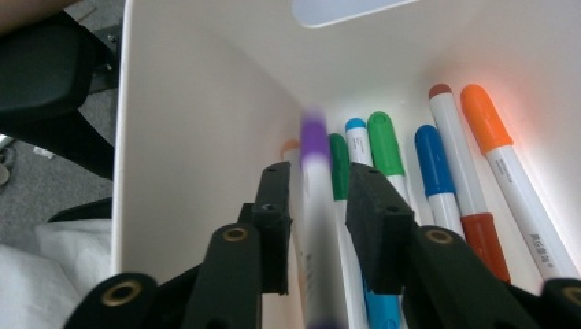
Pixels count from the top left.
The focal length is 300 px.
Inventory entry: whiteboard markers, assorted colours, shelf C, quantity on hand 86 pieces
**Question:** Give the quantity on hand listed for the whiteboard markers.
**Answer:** 86 pieces

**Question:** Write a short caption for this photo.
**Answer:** A black robot gripper reaches into a white bin of colourful markers.

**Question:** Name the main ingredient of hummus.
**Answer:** Chickpeas

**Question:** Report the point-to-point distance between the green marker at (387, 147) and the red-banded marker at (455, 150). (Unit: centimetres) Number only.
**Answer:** 4.1

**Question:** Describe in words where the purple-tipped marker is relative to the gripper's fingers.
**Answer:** The purple-tipped marker is between the two black gripper fingers.

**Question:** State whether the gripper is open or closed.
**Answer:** Partly open, around a marker

